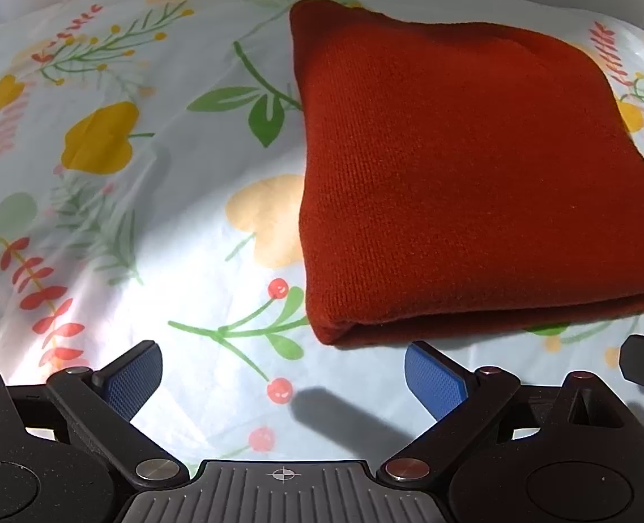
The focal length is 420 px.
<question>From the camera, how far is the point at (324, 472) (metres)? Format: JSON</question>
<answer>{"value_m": 0.063}</answer>
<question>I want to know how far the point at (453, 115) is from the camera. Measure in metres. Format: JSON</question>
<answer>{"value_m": 0.208}</answer>
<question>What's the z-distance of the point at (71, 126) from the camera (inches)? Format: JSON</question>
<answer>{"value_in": 11.8}</answer>
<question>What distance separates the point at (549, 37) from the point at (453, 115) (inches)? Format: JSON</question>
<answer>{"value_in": 6.7}</answer>
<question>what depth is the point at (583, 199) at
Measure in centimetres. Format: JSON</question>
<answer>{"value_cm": 19.1}</answer>
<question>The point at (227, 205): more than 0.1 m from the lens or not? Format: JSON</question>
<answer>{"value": true}</answer>
